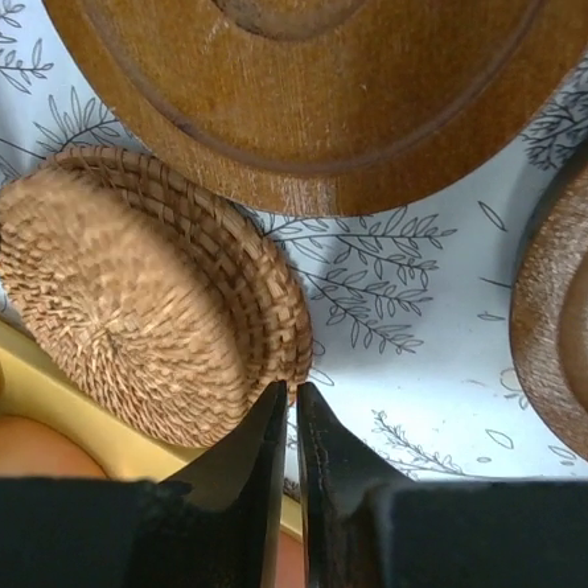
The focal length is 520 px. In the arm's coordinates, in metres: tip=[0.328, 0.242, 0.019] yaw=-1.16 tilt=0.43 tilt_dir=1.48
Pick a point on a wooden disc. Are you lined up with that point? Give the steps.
Wooden disc: at (296, 106)
Where the gripper would land: (306, 362)
Offset right in the image ≈ 0.002 m
Offset up in the image ≈ 0.078 m
Image right, in the arm's axes = (cos(yaw), sin(yaw)) = (cos(-1.16), sin(-1.16)) = (0.399, -0.917)
Image up, in the arm's axes = (-sin(yaw), cos(yaw)) = (0.917, 0.399)
Move = offset right × image right + offset up × image up = 0.002 × (0.399, -0.917) + 0.078 × (0.917, 0.399) = (0.072, 0.029) m
New position = tip + move = (0.328, 0.242) + (0.072, 0.029) = (0.400, 0.271) m
Distance to move = √(0.072² + 0.029²) = 0.078 m
Lined up (within 0.02 m)? 0.078 ≥ 0.02, so no
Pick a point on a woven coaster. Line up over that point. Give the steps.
Woven coaster: at (120, 307)
Where the gripper would land: (306, 362)
Offset right in the image ≈ -0.046 m
Offset up in the image ≈ 0.024 m
Image right, in the arm's axes = (cos(yaw), sin(yaw)) = (cos(-1.16), sin(-1.16)) = (0.399, -0.917)
Image up, in the arm's axes = (-sin(yaw), cos(yaw)) = (0.917, 0.399)
Move = offset right × image right + offset up × image up = -0.046 × (0.399, -0.917) + 0.024 × (0.917, 0.399) = (0.004, 0.052) m
New position = tip + move = (0.328, 0.242) + (0.004, 0.052) = (0.332, 0.294) m
Distance to move = √(0.004² + 0.052²) = 0.052 m
Already lined up (within 0.02 m)? 0.052 ≥ 0.02, so no
